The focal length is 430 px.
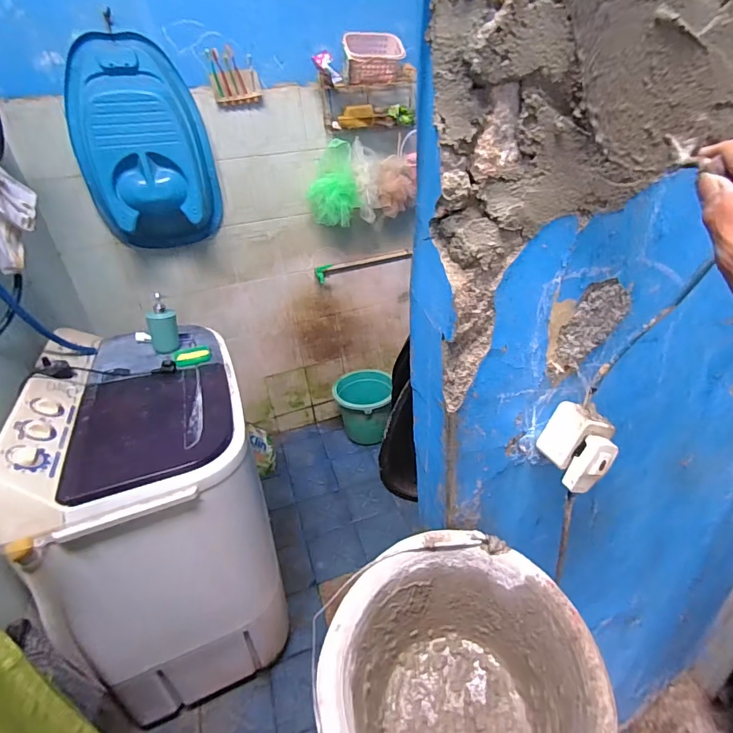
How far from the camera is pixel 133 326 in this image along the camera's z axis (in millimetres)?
1801

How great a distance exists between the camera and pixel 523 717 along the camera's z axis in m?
0.474

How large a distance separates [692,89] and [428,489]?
1.558 feet

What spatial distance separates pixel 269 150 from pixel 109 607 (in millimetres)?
1599

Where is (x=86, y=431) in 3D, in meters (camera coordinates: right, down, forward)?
(-0.654, 0.150, 1.070)

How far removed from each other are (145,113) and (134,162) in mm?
167

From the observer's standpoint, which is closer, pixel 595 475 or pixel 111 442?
pixel 595 475

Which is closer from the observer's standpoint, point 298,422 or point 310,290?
point 310,290

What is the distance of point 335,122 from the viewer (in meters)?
1.713

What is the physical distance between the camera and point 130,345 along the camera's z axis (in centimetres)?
139.1

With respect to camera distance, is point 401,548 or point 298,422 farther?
point 298,422

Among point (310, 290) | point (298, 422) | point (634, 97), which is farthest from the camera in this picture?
point (298, 422)

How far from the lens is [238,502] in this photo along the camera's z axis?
3.768ft

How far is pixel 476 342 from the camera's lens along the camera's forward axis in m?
0.392

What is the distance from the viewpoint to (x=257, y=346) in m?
2.127

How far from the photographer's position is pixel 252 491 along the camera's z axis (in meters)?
1.175

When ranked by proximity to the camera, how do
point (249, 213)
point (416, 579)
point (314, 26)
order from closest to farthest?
point (416, 579) < point (314, 26) < point (249, 213)

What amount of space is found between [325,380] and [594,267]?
80.02 inches

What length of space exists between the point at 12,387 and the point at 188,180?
2.801 ft

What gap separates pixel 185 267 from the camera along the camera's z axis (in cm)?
183.1

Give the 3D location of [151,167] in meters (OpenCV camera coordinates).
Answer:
(-0.734, -0.688, 1.501)

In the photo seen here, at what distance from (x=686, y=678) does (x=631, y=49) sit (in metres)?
1.731

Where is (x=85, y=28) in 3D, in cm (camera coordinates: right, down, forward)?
(-89.8, -108.9, 139.3)
